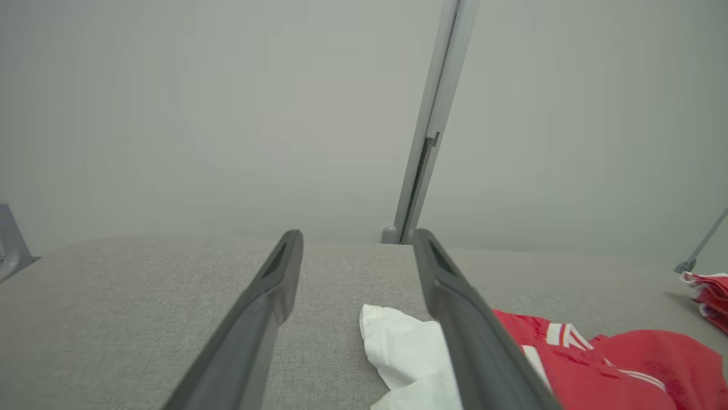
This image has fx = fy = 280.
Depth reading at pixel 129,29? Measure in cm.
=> around 50 cm
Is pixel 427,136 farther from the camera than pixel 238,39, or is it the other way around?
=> pixel 427,136
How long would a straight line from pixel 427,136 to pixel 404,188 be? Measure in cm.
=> around 14 cm
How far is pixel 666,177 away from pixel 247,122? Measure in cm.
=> around 114 cm
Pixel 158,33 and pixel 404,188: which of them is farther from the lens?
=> pixel 404,188
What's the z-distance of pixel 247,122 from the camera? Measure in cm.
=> around 60 cm
